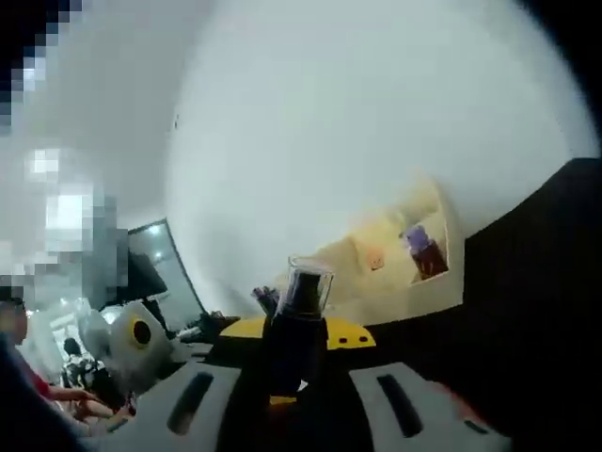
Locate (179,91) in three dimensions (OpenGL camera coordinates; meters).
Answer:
(-0.948, 1.055, -1.091)

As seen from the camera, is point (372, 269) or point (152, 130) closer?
point (372, 269)

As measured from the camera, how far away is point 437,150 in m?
0.310

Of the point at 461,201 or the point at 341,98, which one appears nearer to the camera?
the point at 461,201

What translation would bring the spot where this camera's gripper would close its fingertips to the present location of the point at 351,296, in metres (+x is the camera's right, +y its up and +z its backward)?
(0.090, -0.083, -0.231)

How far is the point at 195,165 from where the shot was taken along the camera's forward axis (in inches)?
43.85

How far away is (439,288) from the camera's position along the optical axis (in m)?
0.189

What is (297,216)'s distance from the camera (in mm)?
630

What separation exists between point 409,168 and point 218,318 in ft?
4.897

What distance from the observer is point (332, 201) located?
0.526m

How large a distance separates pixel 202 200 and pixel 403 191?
3.733 feet

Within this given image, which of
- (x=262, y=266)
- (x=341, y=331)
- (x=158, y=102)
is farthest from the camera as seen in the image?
(x=158, y=102)

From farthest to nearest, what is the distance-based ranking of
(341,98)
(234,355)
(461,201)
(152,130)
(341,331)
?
(152,130), (341,98), (461,201), (341,331), (234,355)

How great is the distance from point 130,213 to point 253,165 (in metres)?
2.234

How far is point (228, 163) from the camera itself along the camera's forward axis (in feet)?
2.724

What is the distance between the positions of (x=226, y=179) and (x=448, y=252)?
35.44 inches

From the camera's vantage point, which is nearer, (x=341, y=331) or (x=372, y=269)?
(x=341, y=331)

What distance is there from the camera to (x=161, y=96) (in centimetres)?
101.8

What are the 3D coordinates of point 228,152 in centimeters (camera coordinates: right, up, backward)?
(-31.8, 32.8, -81.0)

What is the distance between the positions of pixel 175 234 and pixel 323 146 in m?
2.284

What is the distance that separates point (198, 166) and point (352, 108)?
100.6 centimetres

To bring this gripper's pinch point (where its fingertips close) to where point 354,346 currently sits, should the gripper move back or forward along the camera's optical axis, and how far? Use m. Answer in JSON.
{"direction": "back", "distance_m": 0.051}

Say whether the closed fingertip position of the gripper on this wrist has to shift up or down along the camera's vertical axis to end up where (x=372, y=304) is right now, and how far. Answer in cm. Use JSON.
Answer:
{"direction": "down", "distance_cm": 6.6}

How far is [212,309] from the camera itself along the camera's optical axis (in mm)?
1884

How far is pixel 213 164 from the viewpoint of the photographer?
93.7 centimetres

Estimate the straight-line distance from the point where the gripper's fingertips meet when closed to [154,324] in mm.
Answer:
150

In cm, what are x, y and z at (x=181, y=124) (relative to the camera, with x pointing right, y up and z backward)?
(-90.1, 76.7, -118.1)
